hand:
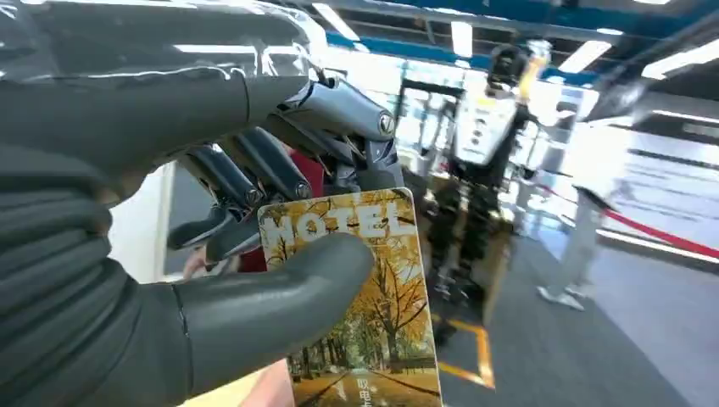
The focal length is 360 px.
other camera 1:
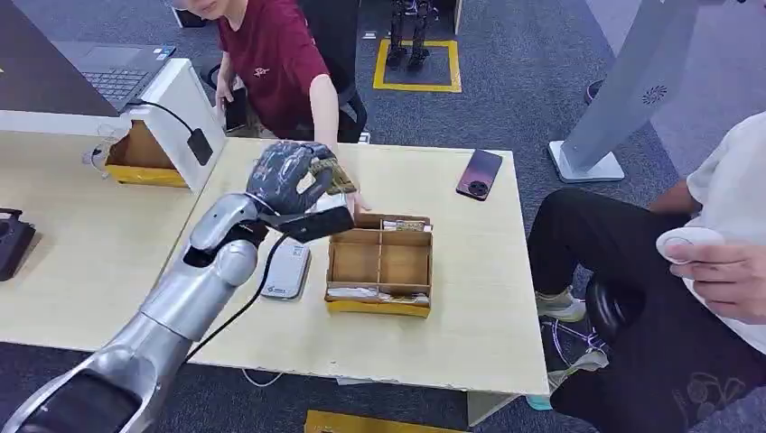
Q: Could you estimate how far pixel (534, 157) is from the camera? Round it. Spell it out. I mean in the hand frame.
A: one hundred sixty-nine centimetres
